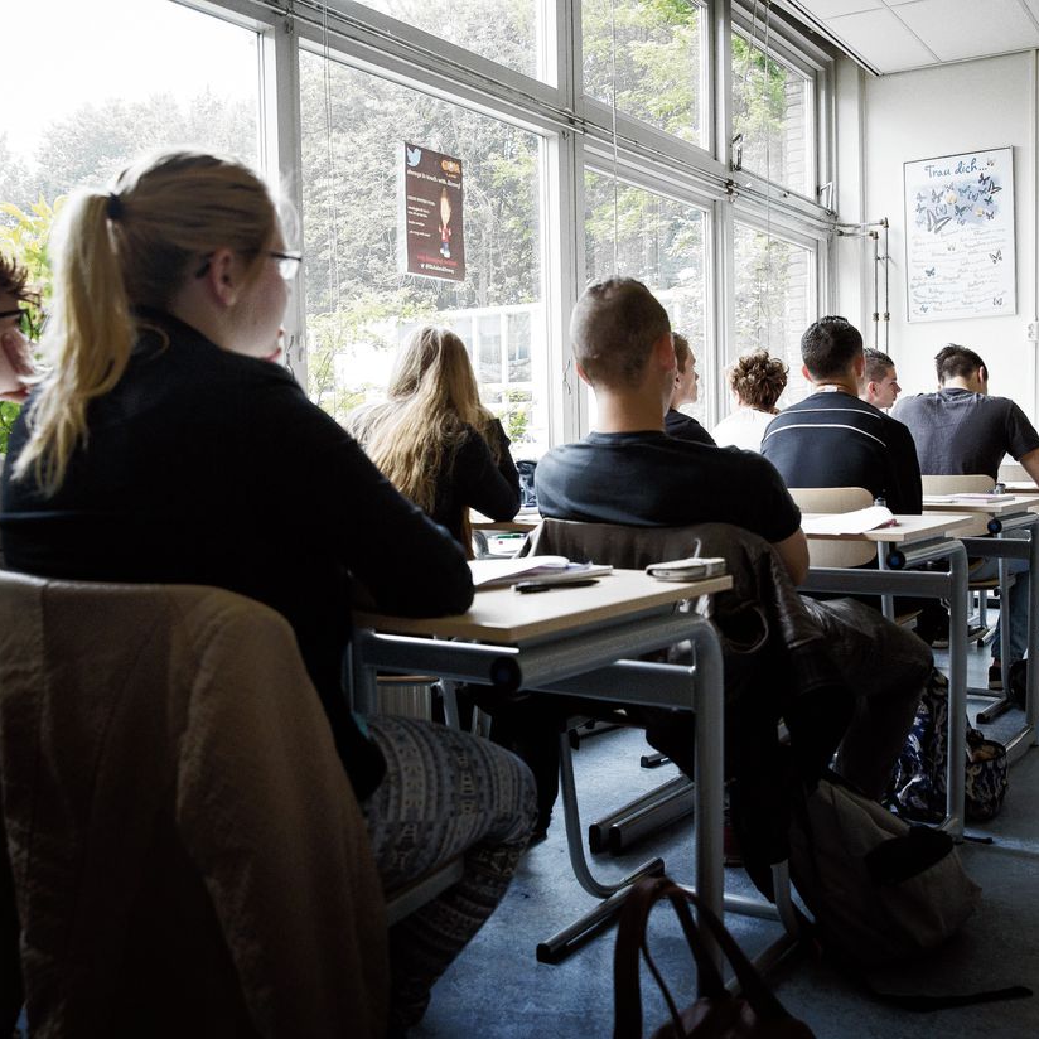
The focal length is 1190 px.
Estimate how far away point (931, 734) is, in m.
2.705
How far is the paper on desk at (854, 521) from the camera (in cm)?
231.6
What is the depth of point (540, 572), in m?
1.530
